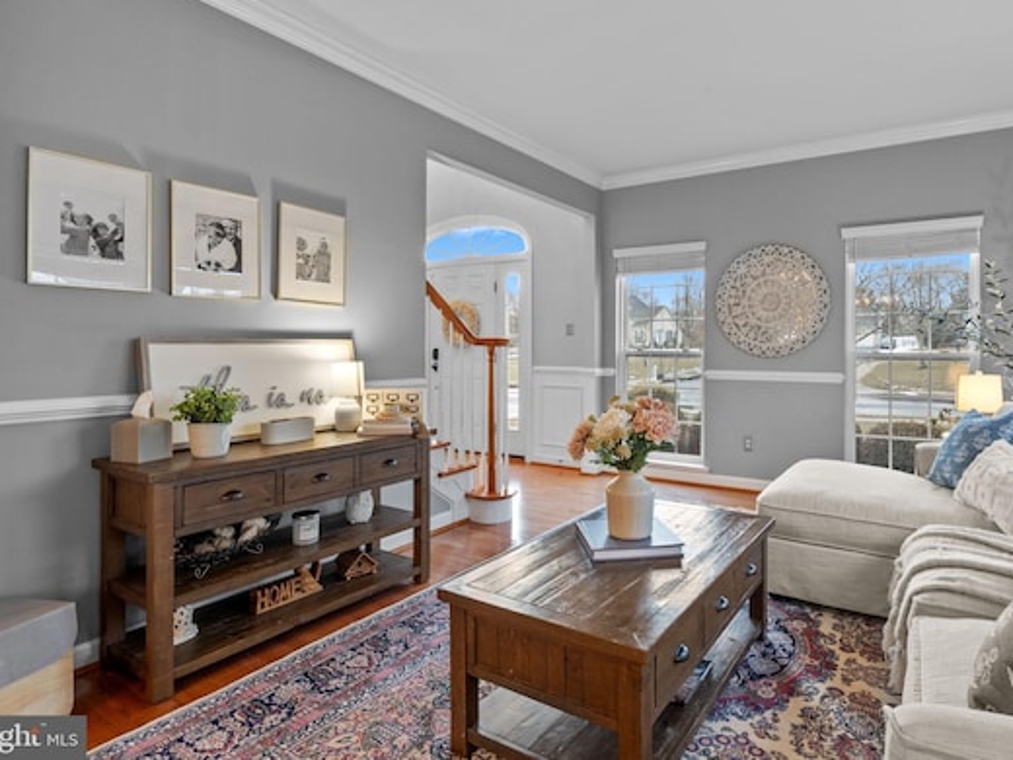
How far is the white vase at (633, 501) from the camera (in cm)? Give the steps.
Edge pixels: (629, 471), (629, 541)
Physical size ≈ 24.3 cm
Apparent size = 541 − 471 = 70 px
Focal length ≈ 610 px
Depth = focal length × physical size ÷ apparent size = 610 × 24.3 ÷ 70 = 211.8 cm
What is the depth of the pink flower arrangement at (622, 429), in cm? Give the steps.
Edge pixels: (572, 433), (676, 433)
Physical size ≈ 35.9 cm
Apparent size = 676 − 572 = 104 px
Depth = focal length × physical size ÷ apparent size = 610 × 35.9 ÷ 104 = 210.6 cm
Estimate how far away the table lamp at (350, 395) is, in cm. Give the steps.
Edge pixels: (347, 360), (350, 432)
Physical size ≈ 36.1 cm
Apparent size = √((350 − 347)² + (432 − 360)²) = 72 px
Depth = focal length × physical size ÷ apparent size = 610 × 36.1 ÷ 72 = 305.8 cm
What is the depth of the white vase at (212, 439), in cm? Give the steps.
Edge pixels: (188, 441), (230, 441)
Physical size ≈ 16.2 cm
Apparent size = 230 − 188 = 42 px
Depth = focal length × physical size ÷ apparent size = 610 × 16.2 ÷ 42 = 235.3 cm
